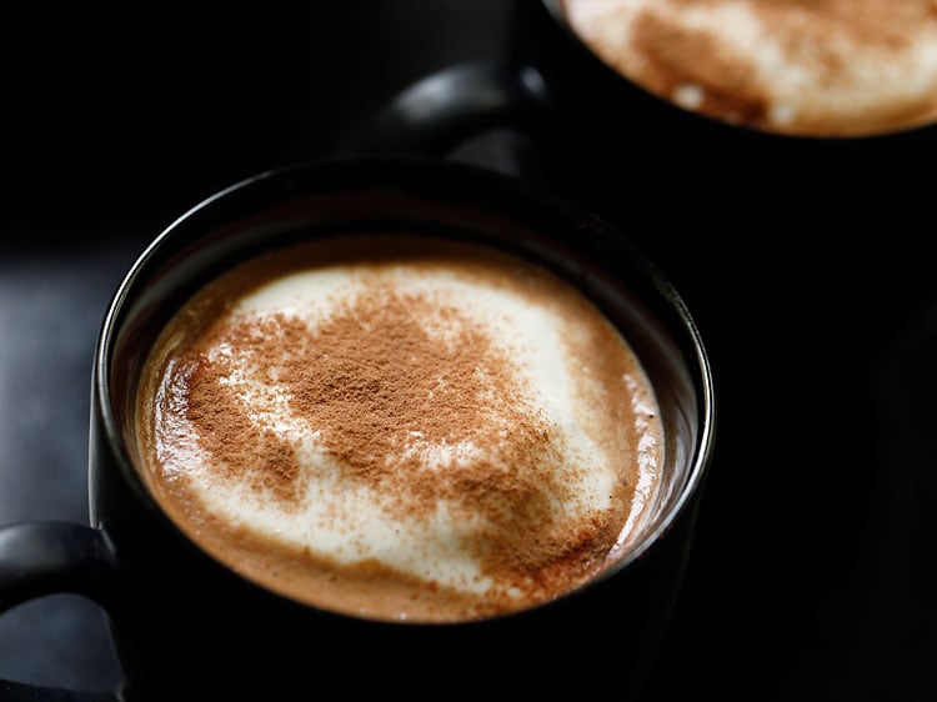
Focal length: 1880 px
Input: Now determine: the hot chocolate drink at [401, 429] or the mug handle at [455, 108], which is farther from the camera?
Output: the mug handle
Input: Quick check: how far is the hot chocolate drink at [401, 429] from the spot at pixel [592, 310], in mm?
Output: 43 mm
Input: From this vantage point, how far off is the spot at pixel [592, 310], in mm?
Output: 285 mm
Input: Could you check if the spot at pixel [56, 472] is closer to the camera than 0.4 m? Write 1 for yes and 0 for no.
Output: 1
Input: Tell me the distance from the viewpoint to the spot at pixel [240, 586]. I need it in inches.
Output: 8.8 in
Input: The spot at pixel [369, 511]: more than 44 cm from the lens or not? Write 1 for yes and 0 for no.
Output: 0
